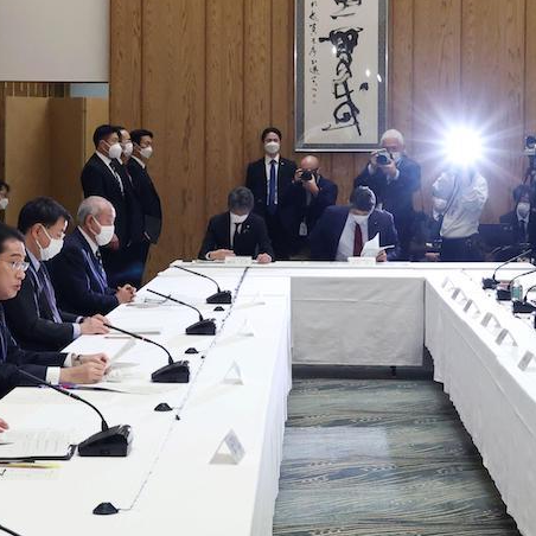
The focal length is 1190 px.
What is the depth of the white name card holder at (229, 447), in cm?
243.5
